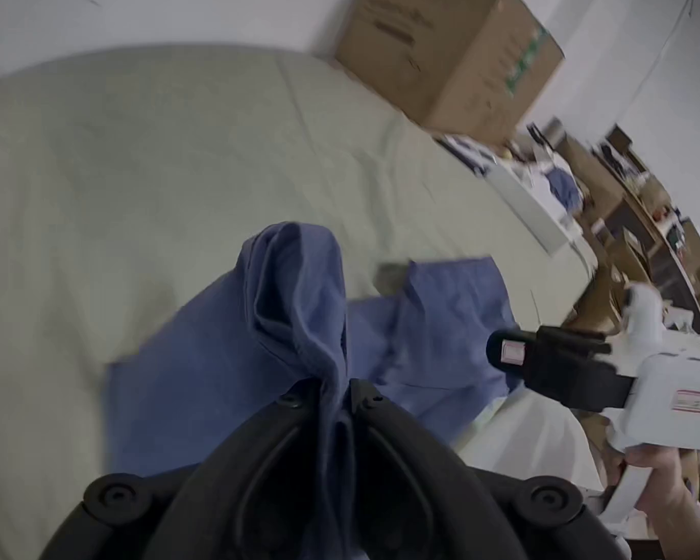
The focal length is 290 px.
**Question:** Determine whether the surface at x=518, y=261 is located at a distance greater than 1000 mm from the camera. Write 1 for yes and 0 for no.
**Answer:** 0

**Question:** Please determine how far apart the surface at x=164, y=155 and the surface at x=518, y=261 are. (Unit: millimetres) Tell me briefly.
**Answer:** About 644 mm, straight-line.

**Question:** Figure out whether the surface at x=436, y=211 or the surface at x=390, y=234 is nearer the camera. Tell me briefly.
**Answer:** Looks like the surface at x=390, y=234.

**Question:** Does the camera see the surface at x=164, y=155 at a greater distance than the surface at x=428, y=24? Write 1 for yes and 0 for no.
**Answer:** 0

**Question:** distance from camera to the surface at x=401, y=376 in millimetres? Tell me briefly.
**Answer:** Somewhere near 256 mm.

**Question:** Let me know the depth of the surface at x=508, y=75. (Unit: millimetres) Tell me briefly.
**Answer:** It's about 660 mm away.

